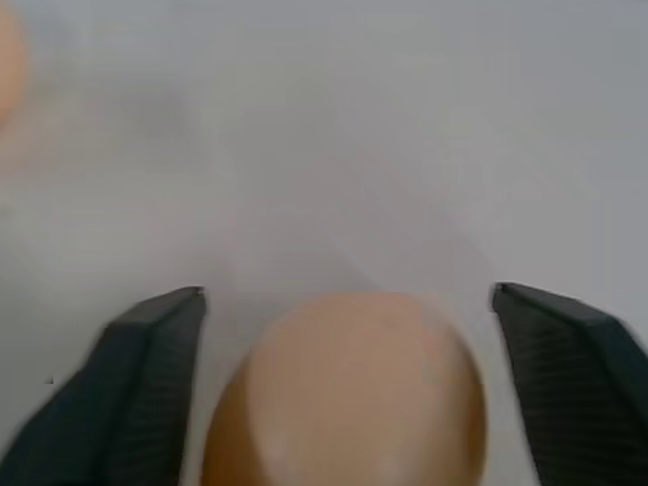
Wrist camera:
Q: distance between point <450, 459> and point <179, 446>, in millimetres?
36
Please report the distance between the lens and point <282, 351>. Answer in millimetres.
79
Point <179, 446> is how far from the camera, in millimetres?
72
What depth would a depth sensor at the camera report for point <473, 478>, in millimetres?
81
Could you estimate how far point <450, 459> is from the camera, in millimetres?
76
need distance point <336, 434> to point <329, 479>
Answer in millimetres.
5
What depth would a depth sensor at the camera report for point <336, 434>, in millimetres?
70
